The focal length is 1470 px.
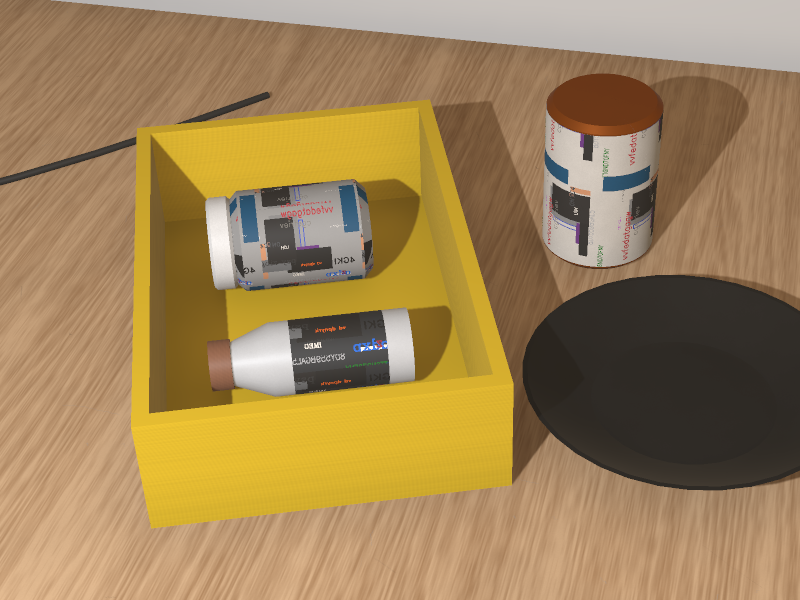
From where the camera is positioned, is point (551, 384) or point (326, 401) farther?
point (551, 384)

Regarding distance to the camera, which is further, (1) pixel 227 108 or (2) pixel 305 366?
(1) pixel 227 108

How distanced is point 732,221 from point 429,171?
0.704ft

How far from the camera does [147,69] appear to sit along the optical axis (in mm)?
1210

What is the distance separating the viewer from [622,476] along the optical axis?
820mm

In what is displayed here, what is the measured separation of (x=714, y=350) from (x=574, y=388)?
3.78 inches

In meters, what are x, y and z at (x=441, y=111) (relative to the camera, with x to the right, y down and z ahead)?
(0.032, -0.146, 1.140)

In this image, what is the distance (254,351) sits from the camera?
85.4 cm

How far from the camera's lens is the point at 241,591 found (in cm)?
76.4

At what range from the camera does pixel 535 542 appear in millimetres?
784

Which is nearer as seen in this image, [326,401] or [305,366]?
[326,401]

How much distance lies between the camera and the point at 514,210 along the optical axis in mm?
1030

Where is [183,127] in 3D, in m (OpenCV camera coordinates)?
(-0.146, -0.116, 0.990)

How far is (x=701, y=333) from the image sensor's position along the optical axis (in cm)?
90.6

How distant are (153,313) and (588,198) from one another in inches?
11.22

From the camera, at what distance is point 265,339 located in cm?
85.4

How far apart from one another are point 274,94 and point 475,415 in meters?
0.470
